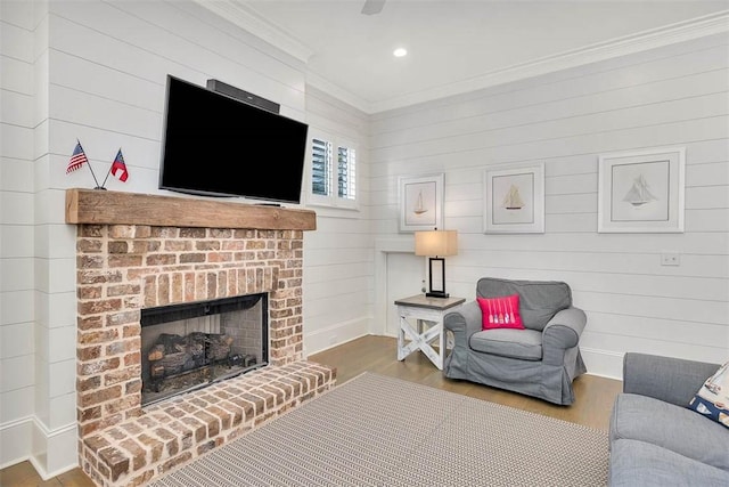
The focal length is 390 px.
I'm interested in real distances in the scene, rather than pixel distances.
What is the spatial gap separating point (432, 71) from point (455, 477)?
11.6 ft

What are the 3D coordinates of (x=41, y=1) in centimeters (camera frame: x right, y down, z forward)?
(-177, -133, 213)

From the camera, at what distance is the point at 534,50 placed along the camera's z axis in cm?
352

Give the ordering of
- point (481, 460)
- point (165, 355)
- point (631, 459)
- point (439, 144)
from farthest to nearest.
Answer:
point (439, 144) > point (165, 355) > point (481, 460) > point (631, 459)

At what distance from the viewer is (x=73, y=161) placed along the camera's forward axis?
2.11 meters

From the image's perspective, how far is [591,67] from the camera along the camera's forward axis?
354cm

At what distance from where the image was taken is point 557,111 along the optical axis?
12.2 ft

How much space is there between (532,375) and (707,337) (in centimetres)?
147

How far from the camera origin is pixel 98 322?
2150 millimetres

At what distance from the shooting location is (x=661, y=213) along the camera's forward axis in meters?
3.23

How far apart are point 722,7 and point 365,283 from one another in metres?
4.03

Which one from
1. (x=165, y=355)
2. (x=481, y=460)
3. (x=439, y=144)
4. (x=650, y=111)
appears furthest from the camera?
(x=439, y=144)

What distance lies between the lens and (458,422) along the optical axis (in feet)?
8.55

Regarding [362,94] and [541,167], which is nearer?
[541,167]

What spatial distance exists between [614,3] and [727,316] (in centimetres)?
253

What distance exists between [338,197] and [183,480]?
307 centimetres

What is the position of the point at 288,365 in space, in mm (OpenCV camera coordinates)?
(-632, 1017, 3242)

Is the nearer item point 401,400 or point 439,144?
point 401,400

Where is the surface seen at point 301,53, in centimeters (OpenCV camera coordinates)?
(-57, -170, 347)

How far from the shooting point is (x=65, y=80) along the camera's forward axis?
212 cm

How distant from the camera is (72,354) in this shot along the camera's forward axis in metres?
2.14

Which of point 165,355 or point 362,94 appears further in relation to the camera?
point 362,94

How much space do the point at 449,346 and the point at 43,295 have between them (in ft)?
10.9
